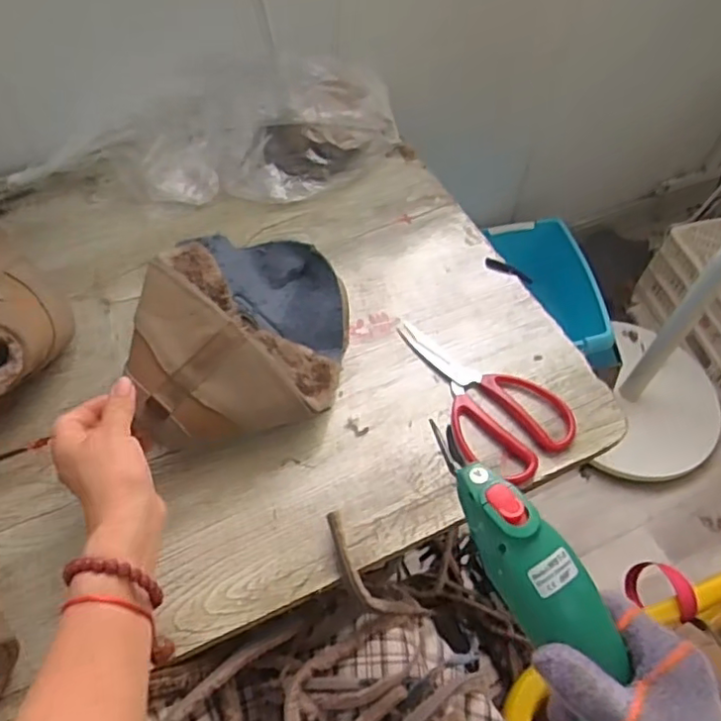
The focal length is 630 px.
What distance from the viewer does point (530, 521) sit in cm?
32.8

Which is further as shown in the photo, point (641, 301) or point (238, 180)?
point (641, 301)

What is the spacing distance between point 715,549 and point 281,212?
2.960ft

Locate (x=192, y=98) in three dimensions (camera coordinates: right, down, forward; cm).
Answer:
(-21.3, -33.3, 79.8)

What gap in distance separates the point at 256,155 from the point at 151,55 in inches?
7.40

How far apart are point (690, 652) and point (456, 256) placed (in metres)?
0.474

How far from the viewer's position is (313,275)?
0.650 meters

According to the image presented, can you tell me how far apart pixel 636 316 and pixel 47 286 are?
1228 mm

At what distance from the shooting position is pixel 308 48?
2.580ft

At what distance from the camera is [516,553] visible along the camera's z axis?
32.4 cm

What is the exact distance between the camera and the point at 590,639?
0.325 meters

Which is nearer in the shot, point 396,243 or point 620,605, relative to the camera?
point 620,605

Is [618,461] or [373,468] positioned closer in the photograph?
[373,468]

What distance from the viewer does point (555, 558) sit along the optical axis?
0.323 meters

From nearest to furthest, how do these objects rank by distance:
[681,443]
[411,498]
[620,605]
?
[620,605] → [411,498] → [681,443]

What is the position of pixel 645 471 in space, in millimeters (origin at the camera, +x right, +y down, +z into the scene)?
(516, 202, 1138)

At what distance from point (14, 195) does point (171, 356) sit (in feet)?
1.234

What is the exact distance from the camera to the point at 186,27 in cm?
77.0

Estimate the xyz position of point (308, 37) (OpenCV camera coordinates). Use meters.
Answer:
(-0.065, -0.404, 0.784)

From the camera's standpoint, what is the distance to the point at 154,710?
0.449 metres

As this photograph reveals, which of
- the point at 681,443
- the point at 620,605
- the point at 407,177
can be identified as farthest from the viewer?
the point at 681,443

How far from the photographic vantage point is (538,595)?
1.050 feet

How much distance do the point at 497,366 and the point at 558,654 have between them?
0.343 meters
